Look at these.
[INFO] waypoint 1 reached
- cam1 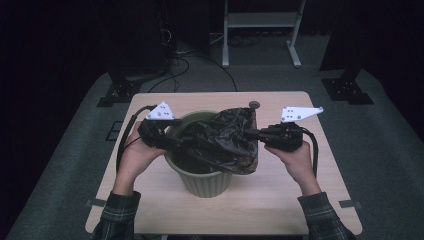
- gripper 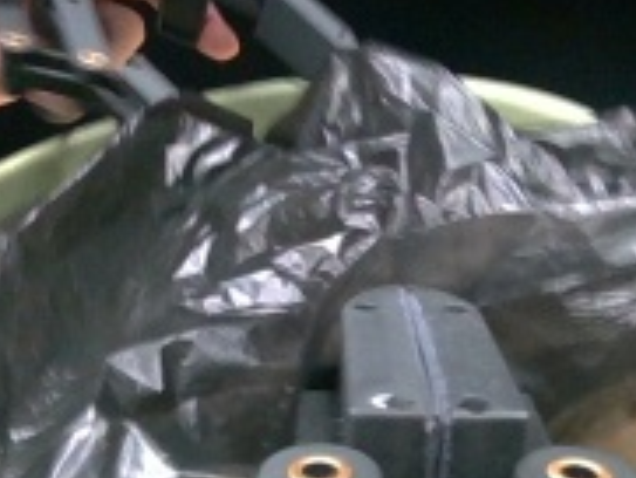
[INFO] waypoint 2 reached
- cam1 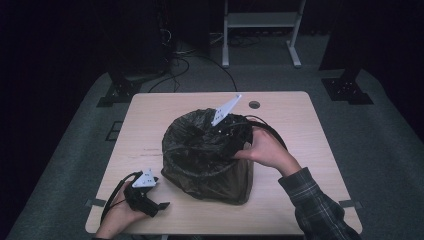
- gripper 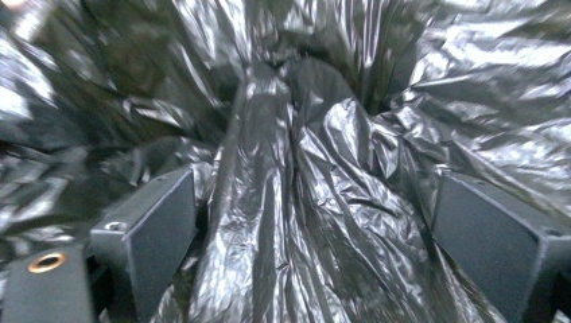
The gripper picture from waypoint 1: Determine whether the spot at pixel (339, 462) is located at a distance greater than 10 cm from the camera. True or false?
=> false
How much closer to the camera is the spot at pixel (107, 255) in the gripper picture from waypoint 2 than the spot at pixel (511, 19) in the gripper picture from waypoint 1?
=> 123.2 cm
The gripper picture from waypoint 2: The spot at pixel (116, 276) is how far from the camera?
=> 6.3 cm
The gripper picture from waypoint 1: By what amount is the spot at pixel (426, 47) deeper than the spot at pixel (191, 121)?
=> 106.5 cm
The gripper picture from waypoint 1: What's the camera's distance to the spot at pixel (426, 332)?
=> 10.0 cm
